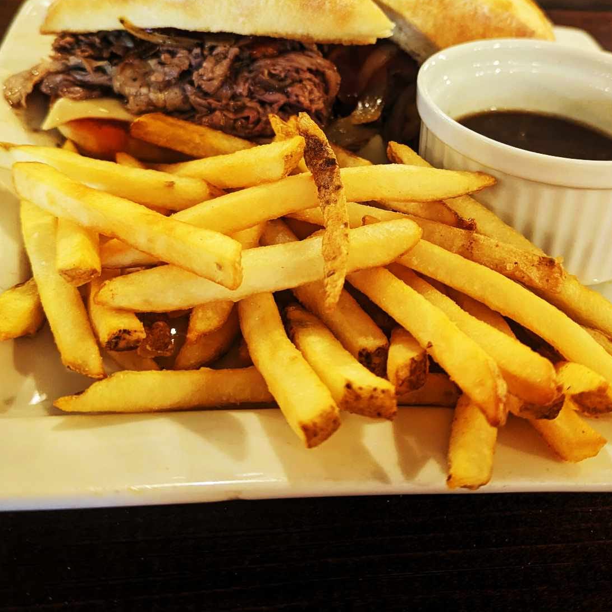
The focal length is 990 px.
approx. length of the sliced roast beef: 104 mm
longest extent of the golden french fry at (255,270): 72 mm
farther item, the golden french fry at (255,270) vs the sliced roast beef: the sliced roast beef
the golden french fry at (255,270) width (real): 9 mm
